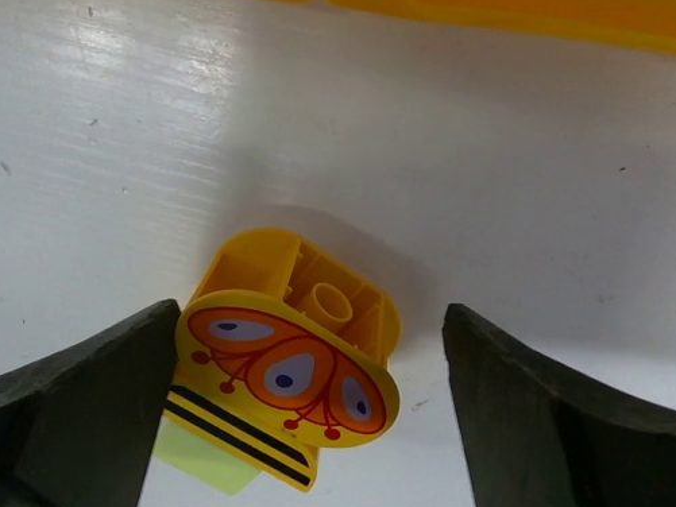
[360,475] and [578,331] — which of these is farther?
[360,475]

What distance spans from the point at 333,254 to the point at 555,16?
3.41 inches

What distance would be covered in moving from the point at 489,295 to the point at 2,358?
17.3 cm

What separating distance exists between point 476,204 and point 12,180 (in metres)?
0.132

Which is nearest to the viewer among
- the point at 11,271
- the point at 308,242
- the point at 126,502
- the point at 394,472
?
the point at 126,502

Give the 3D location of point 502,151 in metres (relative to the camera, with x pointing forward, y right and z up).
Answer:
(0.132, 0.041, 0.025)

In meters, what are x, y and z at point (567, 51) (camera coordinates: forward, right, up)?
(0.118, 0.051, 0.045)

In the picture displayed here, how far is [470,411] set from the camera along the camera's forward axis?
123 mm

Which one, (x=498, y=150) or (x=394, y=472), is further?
(x=394, y=472)

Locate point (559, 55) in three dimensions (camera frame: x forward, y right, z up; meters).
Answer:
(0.119, 0.050, 0.044)

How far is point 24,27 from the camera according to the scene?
0.418 ft

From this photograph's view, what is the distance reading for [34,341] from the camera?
18.5 cm

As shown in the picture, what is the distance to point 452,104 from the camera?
0.127 metres

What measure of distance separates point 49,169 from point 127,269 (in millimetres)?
37

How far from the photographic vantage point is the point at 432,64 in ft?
0.402

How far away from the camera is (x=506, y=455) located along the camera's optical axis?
98 millimetres

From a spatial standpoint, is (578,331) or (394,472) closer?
(578,331)

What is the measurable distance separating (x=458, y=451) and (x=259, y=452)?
8.2cm

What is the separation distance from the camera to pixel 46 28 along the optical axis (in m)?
0.127

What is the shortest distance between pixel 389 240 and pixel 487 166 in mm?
33

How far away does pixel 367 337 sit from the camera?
13.7 centimetres

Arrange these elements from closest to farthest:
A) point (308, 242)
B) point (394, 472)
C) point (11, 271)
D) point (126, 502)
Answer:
1. point (126, 502)
2. point (308, 242)
3. point (11, 271)
4. point (394, 472)

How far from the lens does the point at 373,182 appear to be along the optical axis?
0.140m
